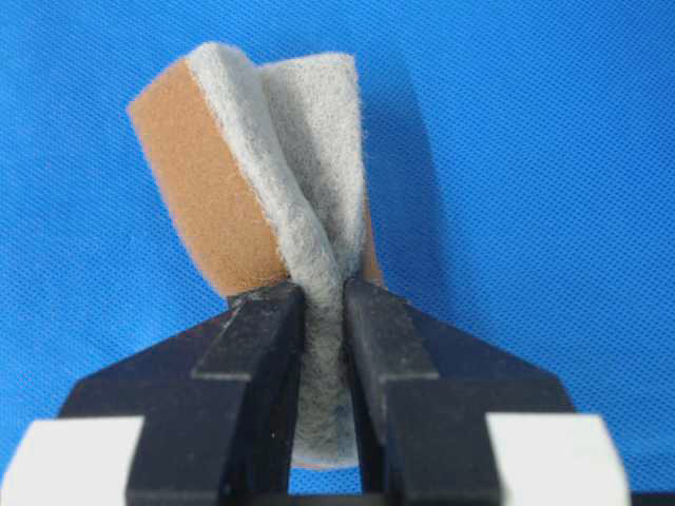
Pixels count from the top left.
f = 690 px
Between the surface at [598, 91] and the surface at [254, 273], the one lying at greater depth is the surface at [598, 91].
The surface at [141, 267] is at a depth of 0.19 m.
Measured from the camera, the surface at [666, 477] is 0.18 m away.
The surface at [664, 127] appears at a camera distance of 0.19 m.
In this image, the depth of the surface at [586, 127] is roughly 0.19 m.
The picture puts the surface at [550, 270] at a depth of 0.19 m.
